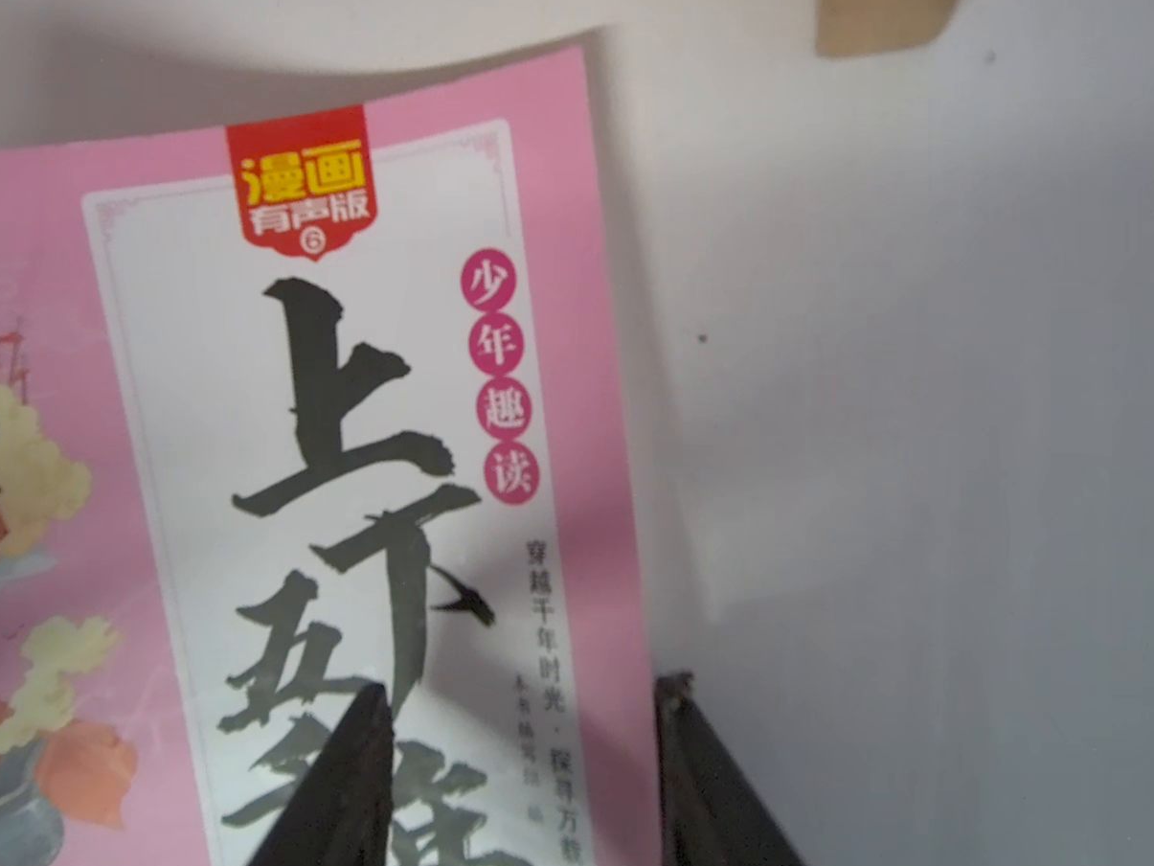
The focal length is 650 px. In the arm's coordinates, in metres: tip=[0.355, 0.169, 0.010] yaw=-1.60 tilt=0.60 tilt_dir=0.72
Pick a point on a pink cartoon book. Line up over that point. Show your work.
Pink cartoon book: at (10, 489)
Where the gripper would land: (527, 709)
Offset right in the picture ~ -0.081 m
Offset up in the picture ~ 0.029 m
Picture right, in the arm's axes = (cos(yaw), sin(yaw)) = (cos(-1.60), sin(-1.60)) = (-0.029, -1.000)
Picture up, in the arm's axes = (-sin(yaw), cos(yaw)) = (1.000, -0.029)
Move = offset right * picture right + offset up * picture up = -0.081 * (-0.029, -1.000) + 0.029 * (1.000, -0.029) = (0.031, 0.080) m
Target = tip + move = (0.355, 0.169) + (0.031, 0.080) = (0.386, 0.249) m
Distance to move = sqrt(0.031**2 + 0.080**2) = 0.086 m
Lined up before moving (within 0.02 m)? 0.086 >= 0.02, so no
